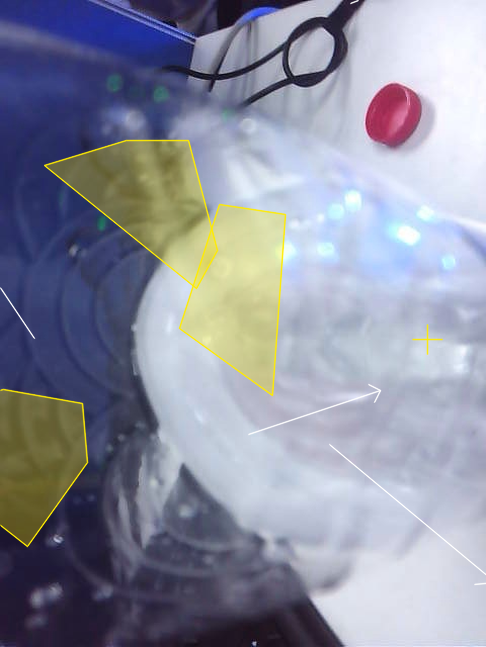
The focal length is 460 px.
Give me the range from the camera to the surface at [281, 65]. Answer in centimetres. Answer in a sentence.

Seen from the camera, the surface at [281, 65] lies at a depth of 26.9 centimeters.

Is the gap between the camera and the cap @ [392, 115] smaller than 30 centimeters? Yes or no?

Yes

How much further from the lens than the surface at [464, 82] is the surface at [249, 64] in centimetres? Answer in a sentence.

The depth gap between the surface at [464, 82] and the farther surface at [249, 64] is 12.0 centimeters.

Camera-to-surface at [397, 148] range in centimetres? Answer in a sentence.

The photo places the surface at [397, 148] at a depth of 20.0 centimeters.

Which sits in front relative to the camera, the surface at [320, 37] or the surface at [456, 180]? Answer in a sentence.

When the surface at [320, 37] and the surface at [456, 180] are compared by distance to the camera, the closer is the surface at [456, 180].

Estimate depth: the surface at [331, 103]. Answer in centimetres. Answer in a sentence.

The depth of the surface at [331, 103] is 23.6 centimeters.

